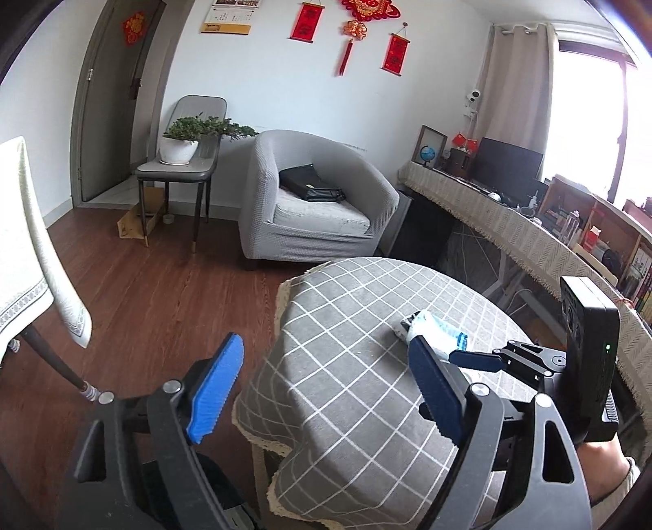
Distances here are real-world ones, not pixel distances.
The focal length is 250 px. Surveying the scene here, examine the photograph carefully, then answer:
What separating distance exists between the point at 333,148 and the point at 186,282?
112.9 centimetres

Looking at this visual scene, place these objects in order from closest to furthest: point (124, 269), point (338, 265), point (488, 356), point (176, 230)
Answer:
point (488, 356)
point (338, 265)
point (124, 269)
point (176, 230)

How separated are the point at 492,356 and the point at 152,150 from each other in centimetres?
187.4

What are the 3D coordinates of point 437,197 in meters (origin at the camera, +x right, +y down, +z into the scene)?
(0.673, -0.431, 1.343)

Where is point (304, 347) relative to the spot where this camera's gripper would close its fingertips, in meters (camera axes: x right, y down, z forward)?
(-0.021, 0.045, 0.122)

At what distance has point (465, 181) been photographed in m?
1.423

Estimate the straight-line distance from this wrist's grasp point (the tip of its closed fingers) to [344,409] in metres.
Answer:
0.116

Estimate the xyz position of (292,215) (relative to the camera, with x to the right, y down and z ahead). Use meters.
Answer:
(-0.137, -0.233, 1.045)

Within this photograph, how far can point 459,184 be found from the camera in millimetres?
1169

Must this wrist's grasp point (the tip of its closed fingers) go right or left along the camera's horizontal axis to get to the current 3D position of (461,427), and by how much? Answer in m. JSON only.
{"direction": "right", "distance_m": 0.044}

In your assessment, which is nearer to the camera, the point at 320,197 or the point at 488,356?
the point at 488,356

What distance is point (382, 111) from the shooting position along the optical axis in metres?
1.413

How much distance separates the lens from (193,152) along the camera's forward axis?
1.104 metres

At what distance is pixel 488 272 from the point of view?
1382 mm

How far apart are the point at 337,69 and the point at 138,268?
161.6cm

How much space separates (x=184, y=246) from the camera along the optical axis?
122.6 centimetres

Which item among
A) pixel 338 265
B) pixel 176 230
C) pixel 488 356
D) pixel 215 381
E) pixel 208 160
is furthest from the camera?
pixel 176 230

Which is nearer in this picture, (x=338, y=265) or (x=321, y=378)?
(x=321, y=378)

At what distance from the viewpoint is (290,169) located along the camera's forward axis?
1.357 metres

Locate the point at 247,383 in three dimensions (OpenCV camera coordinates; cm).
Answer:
(-10.0, 14.8, 29.2)

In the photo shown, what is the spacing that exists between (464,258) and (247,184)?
1.505 metres

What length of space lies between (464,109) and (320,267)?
1.968 metres

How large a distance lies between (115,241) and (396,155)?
192.5 cm

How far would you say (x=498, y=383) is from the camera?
26.2cm

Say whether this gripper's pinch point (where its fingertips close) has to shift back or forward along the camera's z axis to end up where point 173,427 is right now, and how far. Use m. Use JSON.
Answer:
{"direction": "back", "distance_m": 0.076}

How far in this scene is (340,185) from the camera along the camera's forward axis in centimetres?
137.8

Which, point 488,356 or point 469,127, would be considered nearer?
point 488,356
